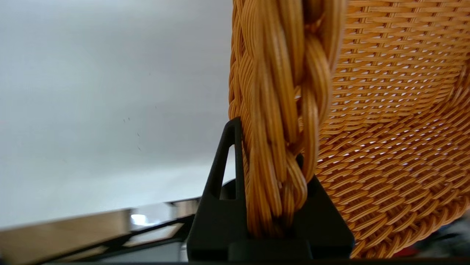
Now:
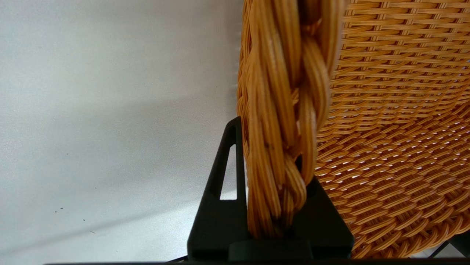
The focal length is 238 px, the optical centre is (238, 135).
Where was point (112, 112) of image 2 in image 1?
[184, 52]
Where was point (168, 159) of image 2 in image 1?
[206, 97]
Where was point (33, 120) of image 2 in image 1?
[140, 46]
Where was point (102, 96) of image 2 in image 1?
[182, 40]
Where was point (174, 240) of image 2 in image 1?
[191, 177]
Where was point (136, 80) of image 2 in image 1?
[203, 34]
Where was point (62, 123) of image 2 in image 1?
[154, 53]
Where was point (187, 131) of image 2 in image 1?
[222, 77]
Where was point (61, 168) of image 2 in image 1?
[141, 86]
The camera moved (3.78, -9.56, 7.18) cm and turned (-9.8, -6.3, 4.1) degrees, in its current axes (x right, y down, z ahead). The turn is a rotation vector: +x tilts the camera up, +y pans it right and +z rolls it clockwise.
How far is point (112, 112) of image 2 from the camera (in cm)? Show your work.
In image 1: (184, 52)
Lens distortion: small
With the camera's turn undone = (184, 52) rotated by (9.8, 6.3, -4.1) degrees = (200, 9)
Parallax in y = 9 − 112 = -103 px
Pixels from centre = 9 − 135 = -126 px
Depth = (focal length × move down − pixels from centre × move ahead) ÷ parallax = (238 × (-9.56) − (-126) × 7.18) ÷ (-103) = (-2275.28 − (-904.68)) ÷ (-103) = -1370.6 ÷ (-103) = 13.3 cm
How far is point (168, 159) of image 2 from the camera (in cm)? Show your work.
In image 1: (206, 97)
Lens distortion: small
With the camera's turn undone = (206, 97) rotated by (9.8, 6.3, -4.1) degrees = (227, 56)
Parallax in y = 56 − 159 = -103 px
Pixels from centre = 56 − 135 = -79 px
Depth = (focal length × move down − pixels from centre × move ahead) ÷ parallax = (238 × (-9.56) − (-79) × 7.18) ÷ (-103) = (-2275.28 − (-567.22)) ÷ (-103) = -1708.06 ÷ (-103) = 16.6 cm
